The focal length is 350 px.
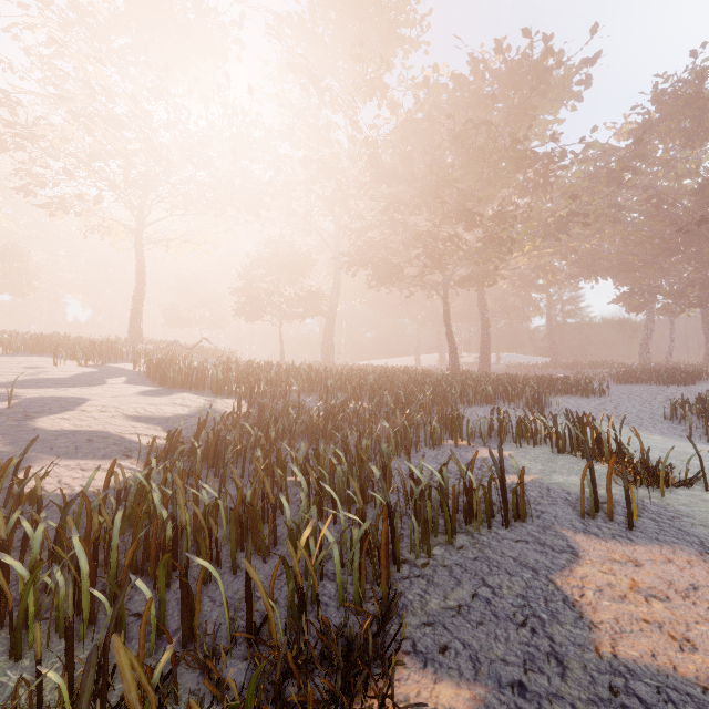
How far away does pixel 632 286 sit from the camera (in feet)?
163

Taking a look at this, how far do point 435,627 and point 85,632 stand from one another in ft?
11.6

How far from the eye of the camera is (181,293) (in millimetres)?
51375

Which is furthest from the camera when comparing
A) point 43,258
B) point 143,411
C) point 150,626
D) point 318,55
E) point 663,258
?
point 43,258

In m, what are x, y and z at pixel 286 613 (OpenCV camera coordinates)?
(-0.75, 2.85, 3.91)

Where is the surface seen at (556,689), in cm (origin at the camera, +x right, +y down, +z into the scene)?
(160, 265, 281)

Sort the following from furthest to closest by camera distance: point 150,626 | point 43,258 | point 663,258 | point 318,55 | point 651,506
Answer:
1. point 43,258
2. point 663,258
3. point 318,55
4. point 651,506
5. point 150,626

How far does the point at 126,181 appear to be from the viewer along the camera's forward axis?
22.5 metres

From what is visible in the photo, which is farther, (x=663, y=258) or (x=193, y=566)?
(x=663, y=258)

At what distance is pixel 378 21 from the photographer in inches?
1356

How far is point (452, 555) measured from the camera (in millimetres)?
4875

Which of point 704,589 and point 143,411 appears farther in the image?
point 143,411

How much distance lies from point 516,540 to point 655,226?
5379cm

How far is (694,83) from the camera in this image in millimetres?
40375

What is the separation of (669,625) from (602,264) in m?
60.2

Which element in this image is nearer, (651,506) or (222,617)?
(222,617)

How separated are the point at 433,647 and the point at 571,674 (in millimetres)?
1122

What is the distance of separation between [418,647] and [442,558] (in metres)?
1.61

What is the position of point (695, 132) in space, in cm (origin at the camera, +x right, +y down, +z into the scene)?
(3751, -2446, 3903)

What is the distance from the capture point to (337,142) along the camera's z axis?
31594 mm

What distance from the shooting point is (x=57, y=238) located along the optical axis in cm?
5859

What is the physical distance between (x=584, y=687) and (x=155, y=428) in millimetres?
10866

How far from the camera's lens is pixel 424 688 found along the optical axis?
114 inches
